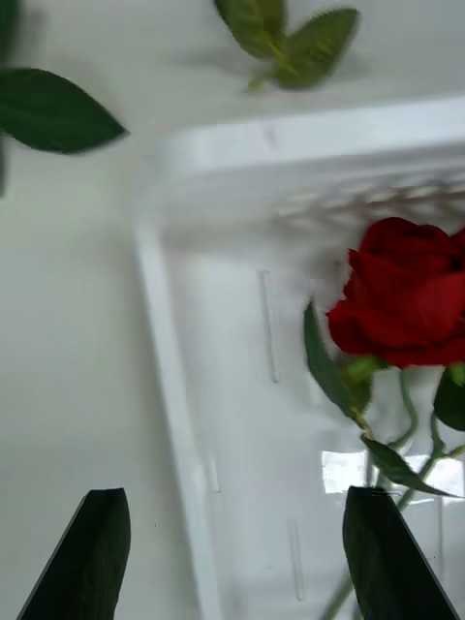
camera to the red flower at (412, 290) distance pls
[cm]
17.8 cm
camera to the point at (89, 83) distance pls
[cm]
22.6 cm
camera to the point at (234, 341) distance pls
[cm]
25.3 cm
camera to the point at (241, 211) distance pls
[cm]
23.9 cm
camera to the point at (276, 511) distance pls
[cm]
27.5 cm
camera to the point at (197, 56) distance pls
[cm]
22.6 cm
